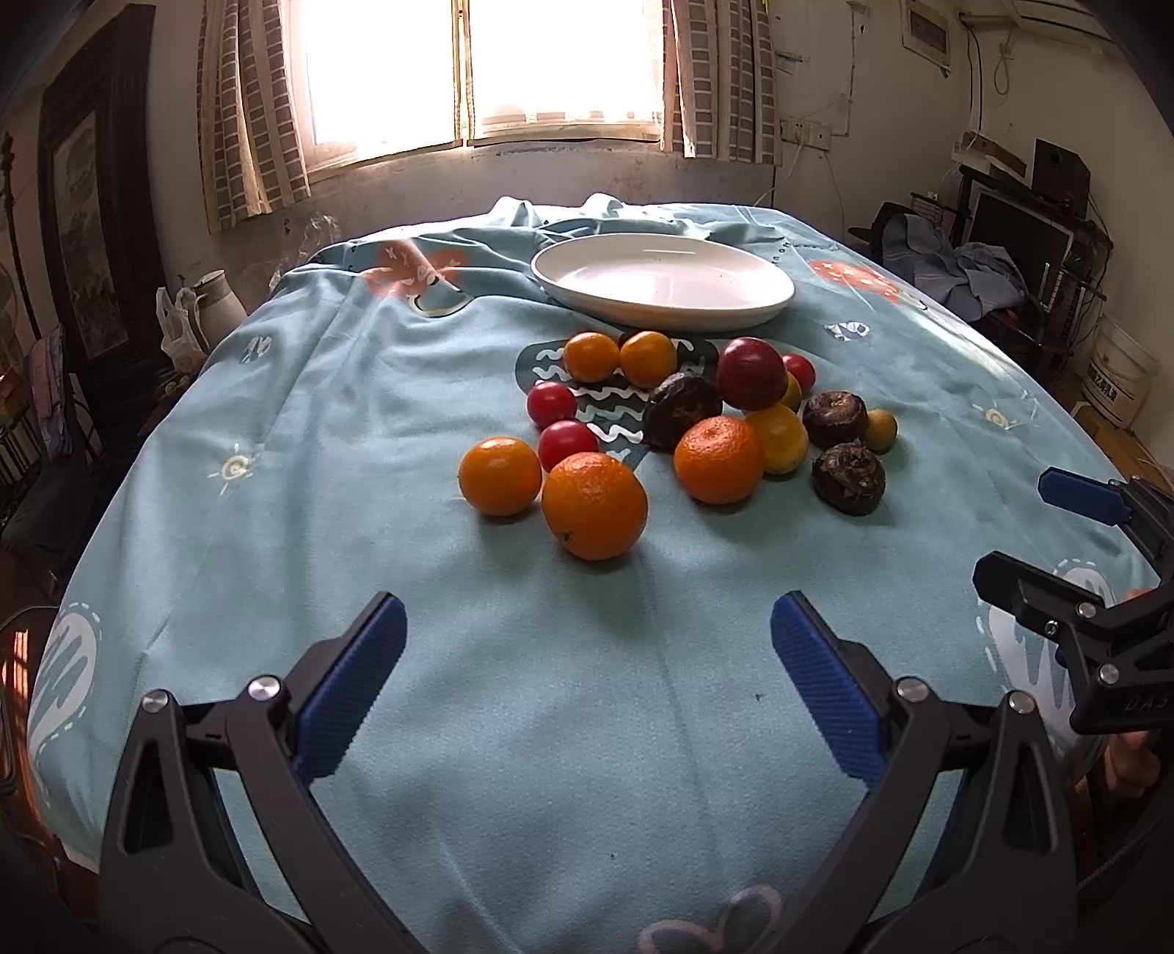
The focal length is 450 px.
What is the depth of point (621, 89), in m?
0.913
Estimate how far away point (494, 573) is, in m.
0.188
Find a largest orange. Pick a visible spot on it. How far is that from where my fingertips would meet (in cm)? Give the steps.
Where the fingertips would meet: at (586, 583), depth: about 13.1 cm
Largest orange: at (593, 501), depth: about 17.3 cm
Ahead = object depth - fingertip depth = 17.3 - 13.1 = 4.2 cm
Right of the fingertips: about 0.2 cm
Down from the fingertips: about -2.1 cm
Straight-line distance = sqrt(ahead^2 + right^2 + down^2) = sqrt(4.2^2 + 0.2^2 + (-2.1)^2) = 4.7 cm
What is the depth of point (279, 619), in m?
0.163
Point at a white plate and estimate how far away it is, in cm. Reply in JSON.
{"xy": [666, 282], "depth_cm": 43.1}
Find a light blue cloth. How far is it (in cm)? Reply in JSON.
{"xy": [588, 756], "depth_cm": 12.5}
